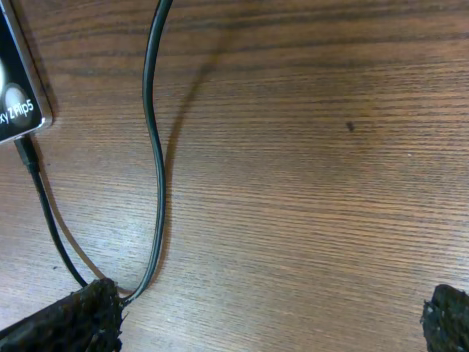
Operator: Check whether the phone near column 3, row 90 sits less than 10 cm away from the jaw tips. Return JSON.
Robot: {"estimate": false}
